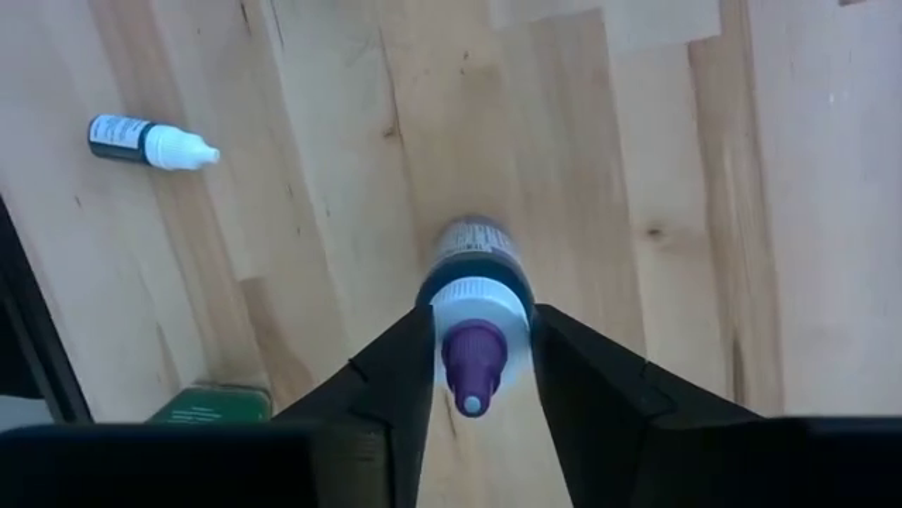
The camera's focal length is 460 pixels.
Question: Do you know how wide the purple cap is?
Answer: 13 millimeters.

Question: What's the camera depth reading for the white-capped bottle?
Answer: 179 millimeters.

